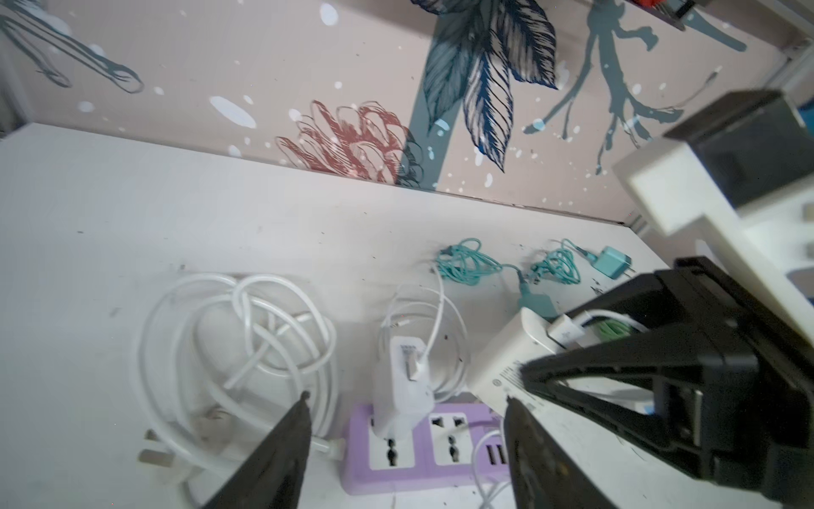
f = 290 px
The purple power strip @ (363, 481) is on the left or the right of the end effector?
Hmm, left.
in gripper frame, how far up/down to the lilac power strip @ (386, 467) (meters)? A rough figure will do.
Shift 0.13 m down.
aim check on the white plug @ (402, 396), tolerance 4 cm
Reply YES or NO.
NO
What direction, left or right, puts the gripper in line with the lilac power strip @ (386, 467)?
I'm going with left.
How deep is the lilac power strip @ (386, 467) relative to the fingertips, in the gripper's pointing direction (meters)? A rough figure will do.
Around 0.05 m to go.
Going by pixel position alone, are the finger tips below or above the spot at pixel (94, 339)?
In the picture, the finger tips are below the spot at pixel (94, 339).
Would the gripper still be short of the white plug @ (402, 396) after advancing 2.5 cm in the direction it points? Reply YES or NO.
YES
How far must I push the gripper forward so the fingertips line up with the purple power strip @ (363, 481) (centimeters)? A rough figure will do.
Roughly 4 cm.
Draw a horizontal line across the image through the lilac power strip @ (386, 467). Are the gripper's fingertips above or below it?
The gripper's fingertips appear above the lilac power strip @ (386, 467) in the image.
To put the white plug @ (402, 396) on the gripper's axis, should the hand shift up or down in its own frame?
Move the gripper down.
